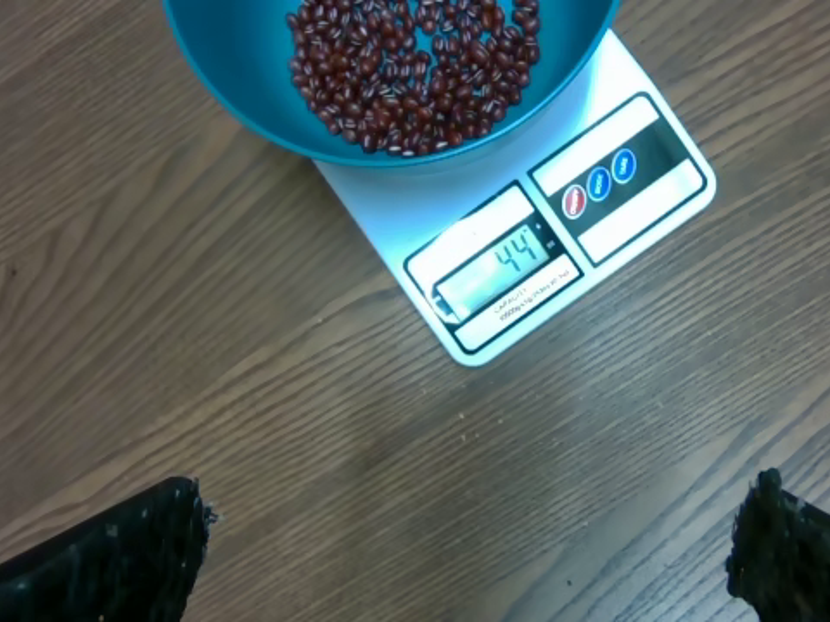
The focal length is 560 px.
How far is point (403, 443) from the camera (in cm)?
28.3
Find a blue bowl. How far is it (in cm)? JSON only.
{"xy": [232, 35], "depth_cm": 22.5}
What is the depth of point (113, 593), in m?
0.074
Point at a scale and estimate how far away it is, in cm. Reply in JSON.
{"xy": [505, 225], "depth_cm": 26.5}
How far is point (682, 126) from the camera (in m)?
0.282
